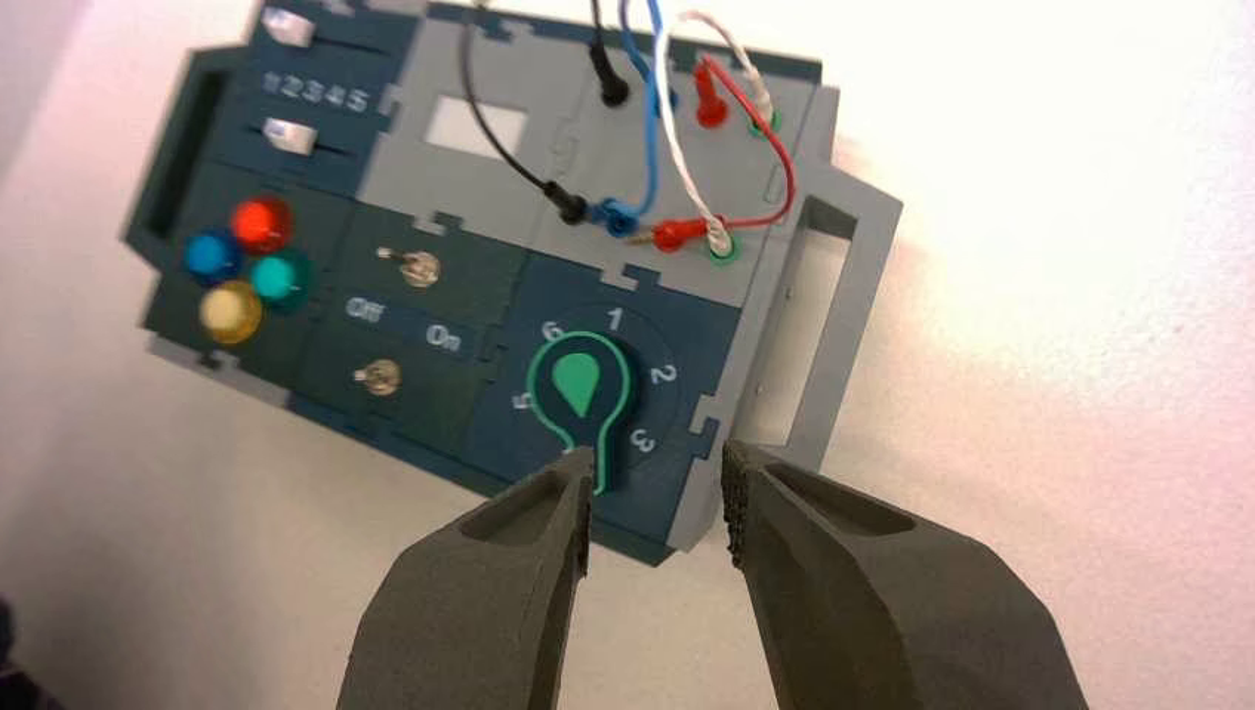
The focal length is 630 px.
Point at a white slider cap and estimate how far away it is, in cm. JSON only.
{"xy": [289, 136], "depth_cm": 31.1}
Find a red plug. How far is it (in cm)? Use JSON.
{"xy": [712, 110], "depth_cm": 26.1}
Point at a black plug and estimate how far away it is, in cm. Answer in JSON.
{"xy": [616, 92], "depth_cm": 27.4}
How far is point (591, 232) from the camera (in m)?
0.28
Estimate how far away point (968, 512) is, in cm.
29.9
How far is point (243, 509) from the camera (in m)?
0.41
